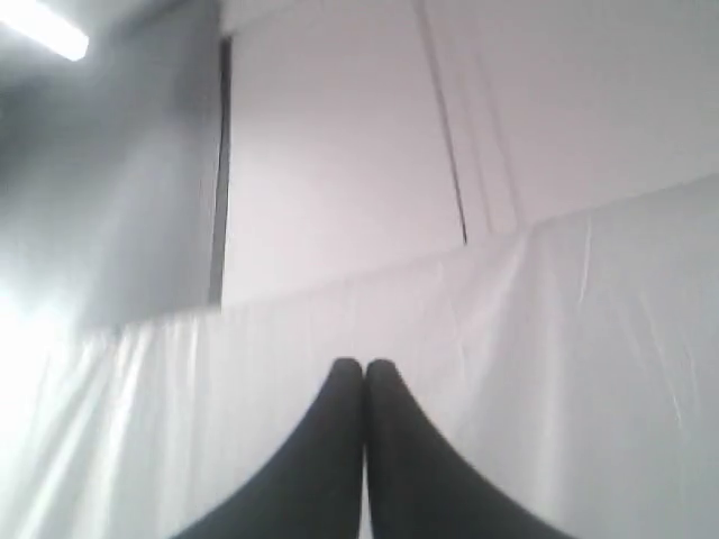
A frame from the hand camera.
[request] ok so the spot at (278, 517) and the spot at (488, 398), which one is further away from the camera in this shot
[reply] The spot at (488, 398)
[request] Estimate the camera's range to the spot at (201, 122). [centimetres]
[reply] 100.5 cm
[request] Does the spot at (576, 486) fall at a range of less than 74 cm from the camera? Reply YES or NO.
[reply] YES
